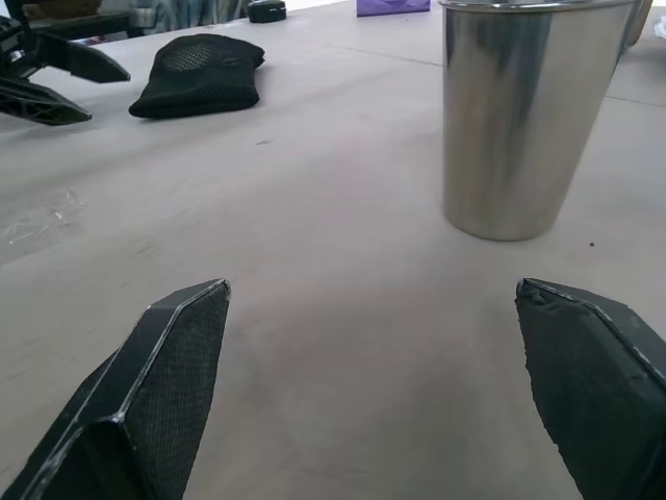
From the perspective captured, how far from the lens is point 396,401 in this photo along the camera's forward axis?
0.341 feet

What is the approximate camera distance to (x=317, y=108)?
0.981ft

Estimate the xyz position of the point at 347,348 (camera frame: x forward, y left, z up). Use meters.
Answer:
(0.120, -0.006, -0.029)

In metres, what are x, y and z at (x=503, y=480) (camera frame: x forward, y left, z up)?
(0.084, -0.036, -0.048)

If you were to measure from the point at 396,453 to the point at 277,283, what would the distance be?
71 millimetres

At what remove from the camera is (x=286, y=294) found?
0.461ft

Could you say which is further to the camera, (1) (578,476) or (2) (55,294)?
(2) (55,294)

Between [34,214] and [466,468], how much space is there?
8.66 inches

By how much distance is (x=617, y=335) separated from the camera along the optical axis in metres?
0.066

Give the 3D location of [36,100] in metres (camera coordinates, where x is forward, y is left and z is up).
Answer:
(0.298, 0.213, 0.110)

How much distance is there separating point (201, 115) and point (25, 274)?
0.185 meters

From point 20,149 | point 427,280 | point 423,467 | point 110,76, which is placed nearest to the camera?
point 423,467

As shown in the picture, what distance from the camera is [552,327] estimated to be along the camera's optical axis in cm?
8.2

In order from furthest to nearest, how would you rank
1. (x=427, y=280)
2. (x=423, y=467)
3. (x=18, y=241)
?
(x=18, y=241)
(x=427, y=280)
(x=423, y=467)

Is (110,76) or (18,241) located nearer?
(18,241)

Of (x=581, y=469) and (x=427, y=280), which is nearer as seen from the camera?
(x=581, y=469)

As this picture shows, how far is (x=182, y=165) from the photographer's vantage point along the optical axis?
0.773 ft

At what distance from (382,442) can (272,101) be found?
11.28 inches

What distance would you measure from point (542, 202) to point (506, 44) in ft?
0.188

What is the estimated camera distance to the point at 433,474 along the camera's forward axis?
8.8cm

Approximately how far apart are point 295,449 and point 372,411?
0.021m

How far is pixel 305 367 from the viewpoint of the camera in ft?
0.379

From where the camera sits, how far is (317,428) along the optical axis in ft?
0.332
